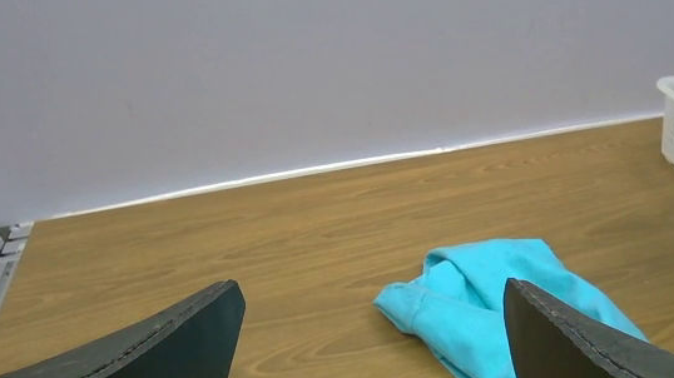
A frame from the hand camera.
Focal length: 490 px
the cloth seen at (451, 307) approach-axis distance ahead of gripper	15 centimetres.
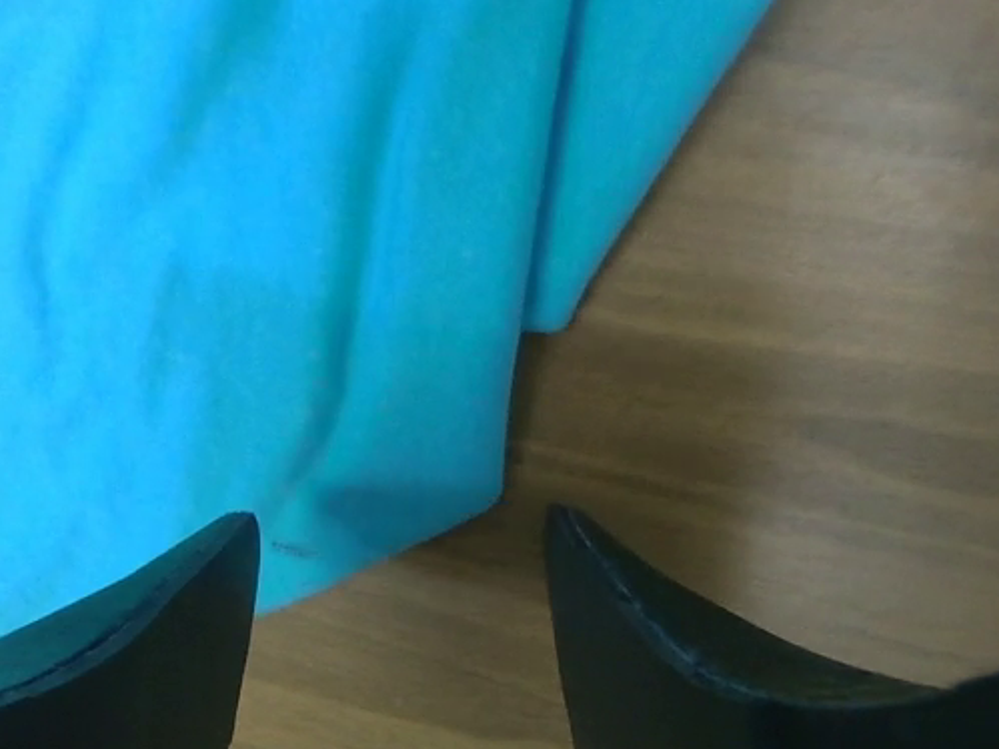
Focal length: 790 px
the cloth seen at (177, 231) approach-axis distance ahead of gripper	5 centimetres.
